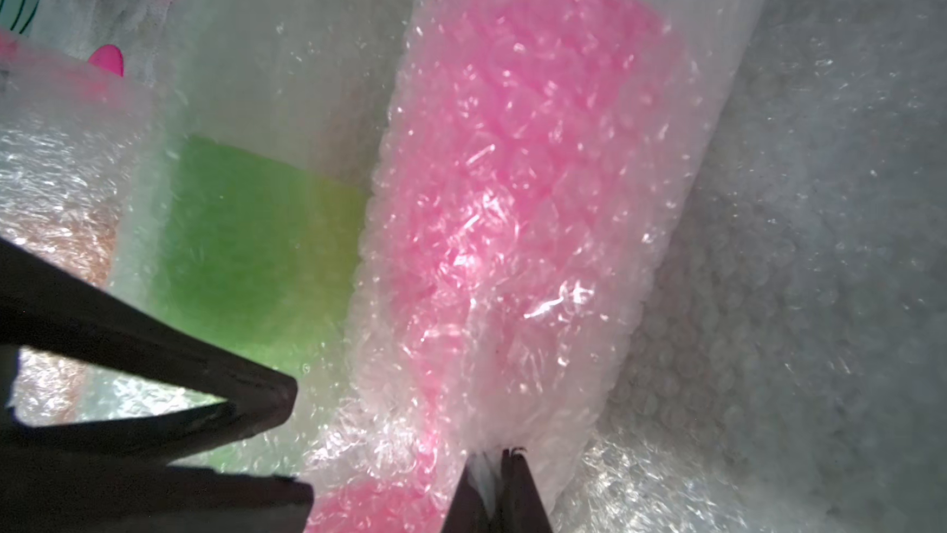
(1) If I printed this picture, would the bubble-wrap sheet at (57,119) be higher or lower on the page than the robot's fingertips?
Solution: In the picture, the bubble-wrap sheet at (57,119) appears higher than the robot's fingertips.
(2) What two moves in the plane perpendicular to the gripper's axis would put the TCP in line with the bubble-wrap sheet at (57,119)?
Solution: The in-plane displacement from the gripper axis to the bubble-wrap sheet at (57,119) amounts to 192 mm left and 70 mm up.
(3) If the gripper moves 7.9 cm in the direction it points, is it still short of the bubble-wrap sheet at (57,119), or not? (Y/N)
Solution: Y.
